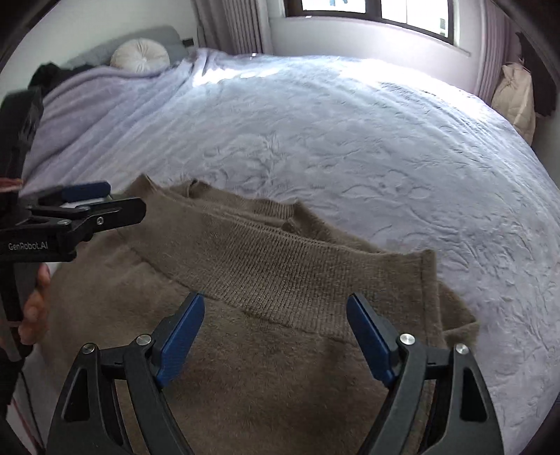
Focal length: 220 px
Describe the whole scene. A brown knitted garment lies spread out on a bed with a pale, wrinkled cover. Black gripper fingers with blue pads reach in from the bottom, and a hand holds another black device with blue tips at the left. Curtains and a window are visible in the background.
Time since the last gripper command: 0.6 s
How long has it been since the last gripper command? 0.6 s
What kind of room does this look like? A bedroom
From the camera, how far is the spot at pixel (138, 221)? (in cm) Approx. 13.0 centimetres
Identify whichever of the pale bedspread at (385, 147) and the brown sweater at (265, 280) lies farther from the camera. The pale bedspread
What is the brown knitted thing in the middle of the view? A sweater or similar knitted garment
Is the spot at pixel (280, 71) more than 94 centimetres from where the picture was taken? No
